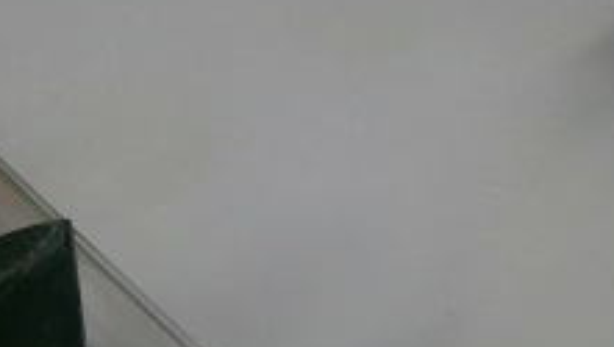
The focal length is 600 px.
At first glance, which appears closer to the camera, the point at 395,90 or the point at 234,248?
the point at 234,248

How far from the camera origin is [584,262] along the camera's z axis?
24.6 centimetres

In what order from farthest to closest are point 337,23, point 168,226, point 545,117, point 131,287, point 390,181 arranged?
1. point 337,23
2. point 545,117
3. point 390,181
4. point 168,226
5. point 131,287

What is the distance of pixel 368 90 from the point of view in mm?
313

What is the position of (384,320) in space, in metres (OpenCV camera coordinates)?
(0.029, 0.054, 0.220)

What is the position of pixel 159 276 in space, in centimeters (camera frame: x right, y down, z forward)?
(-5.5, 3.9, 22.5)

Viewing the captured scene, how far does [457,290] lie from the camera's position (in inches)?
9.11

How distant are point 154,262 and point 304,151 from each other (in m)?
0.087

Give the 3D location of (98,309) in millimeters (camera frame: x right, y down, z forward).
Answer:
(-75, 49, 213)

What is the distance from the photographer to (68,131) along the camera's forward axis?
0.274 m

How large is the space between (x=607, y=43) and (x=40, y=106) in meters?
0.320

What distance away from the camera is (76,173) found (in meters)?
0.257

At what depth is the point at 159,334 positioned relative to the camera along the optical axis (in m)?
0.208

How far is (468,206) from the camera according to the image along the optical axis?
26.2 cm

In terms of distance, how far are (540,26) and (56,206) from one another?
294mm

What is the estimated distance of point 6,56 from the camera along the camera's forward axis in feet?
1.007

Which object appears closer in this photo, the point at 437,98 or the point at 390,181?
the point at 390,181

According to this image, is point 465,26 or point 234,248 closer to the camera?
point 234,248

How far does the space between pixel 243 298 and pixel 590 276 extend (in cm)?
14.0

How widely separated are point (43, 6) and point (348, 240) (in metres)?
0.226

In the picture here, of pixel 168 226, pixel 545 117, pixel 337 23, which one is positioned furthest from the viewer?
pixel 337 23

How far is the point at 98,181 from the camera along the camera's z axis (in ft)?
0.835

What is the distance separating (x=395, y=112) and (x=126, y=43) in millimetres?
147
